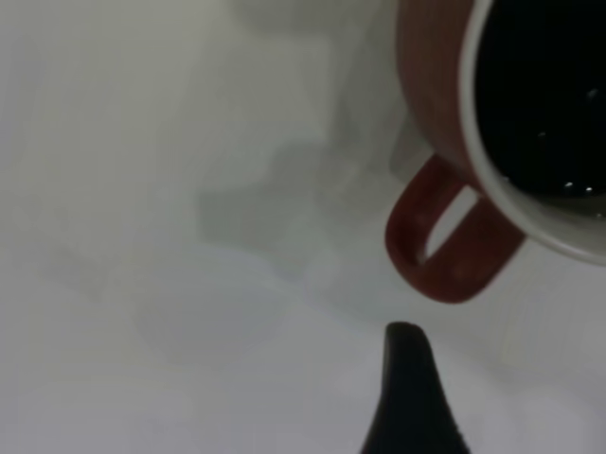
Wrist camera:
- farther of the spot at (8, 201) and the spot at (126, 34): The spot at (8, 201).
- farther of the spot at (289, 55) and the spot at (119, 310): The spot at (119, 310).
- farther of the spot at (104, 254) and the spot at (49, 29): The spot at (104, 254).
